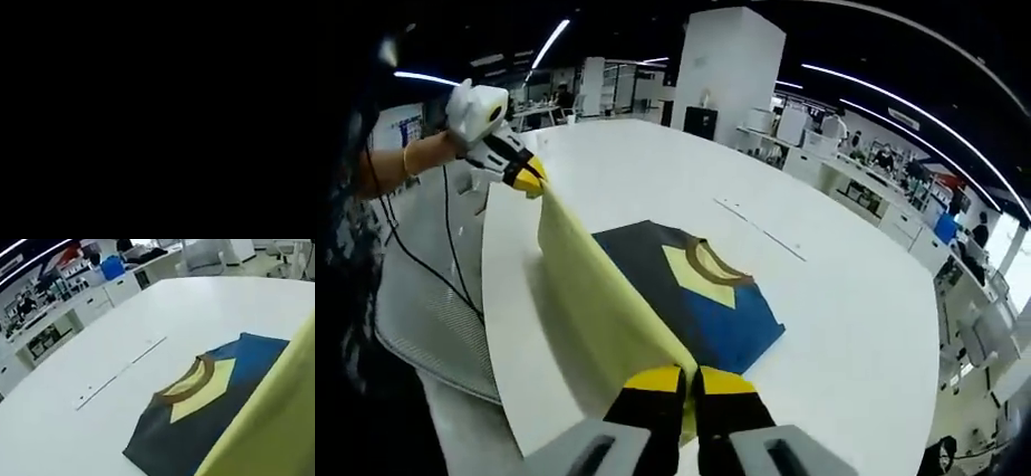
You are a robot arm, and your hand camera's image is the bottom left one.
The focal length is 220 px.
is the spot at (16,362) nearer to camera compared to the white table at (20,460)
(yes/no) no
is the brown collar at (193,385) nearer to camera compared to the spot at (62,358)
(yes/no) yes
is the spot at (301,290) nearer to camera compared to the spot at (306,435)
(yes/no) no
is the spot at (3,436) nearer to camera compared to the spot at (74,262)
(yes/no) yes
How far from the camera would you say the spot at (60,280) is? 5.350 meters
Distance, the white table at (20,460) to the brown collar at (193,385)? 0.459 meters
